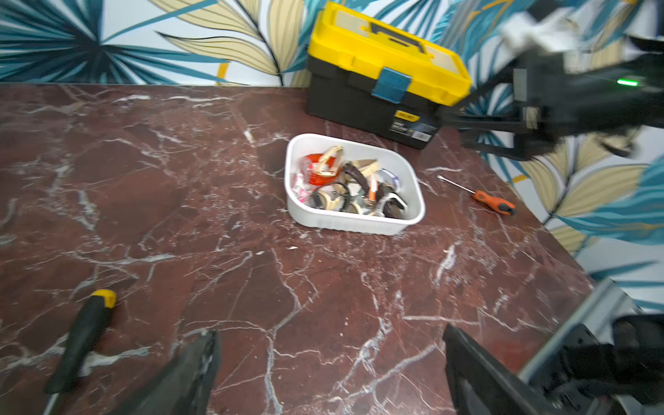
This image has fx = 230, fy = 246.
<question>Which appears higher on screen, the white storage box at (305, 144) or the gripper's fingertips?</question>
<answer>the white storage box at (305, 144)</answer>
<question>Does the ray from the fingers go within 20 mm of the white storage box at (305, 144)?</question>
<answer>no</answer>
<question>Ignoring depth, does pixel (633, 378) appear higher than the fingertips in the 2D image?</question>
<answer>no</answer>
